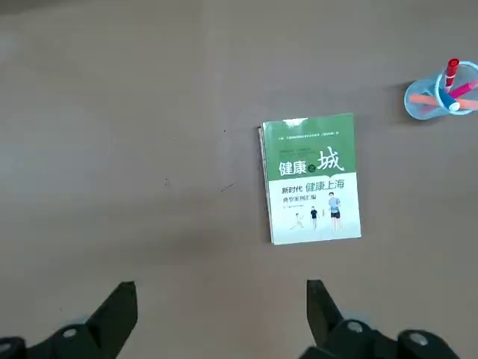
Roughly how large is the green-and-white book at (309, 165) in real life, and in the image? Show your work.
Physical size ~ 23.7 cm
Opposite edges: (305, 118), (316, 240)
Size in pixels = sqrt((316 - 305)**2 + (240 - 118)**2) = 122 px
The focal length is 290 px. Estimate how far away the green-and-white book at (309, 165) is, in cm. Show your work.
Distance from the camera = focal length * physical size / size in pixels = 290 * 23.7 / 122 = 56.3 cm
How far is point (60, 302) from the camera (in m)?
0.614
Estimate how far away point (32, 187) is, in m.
0.595
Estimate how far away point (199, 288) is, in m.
0.614
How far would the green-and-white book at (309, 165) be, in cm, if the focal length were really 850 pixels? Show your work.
Distance from the camera = focal length * physical size / size in pixels = 850 * 23.7 / 122 = 165.1 cm
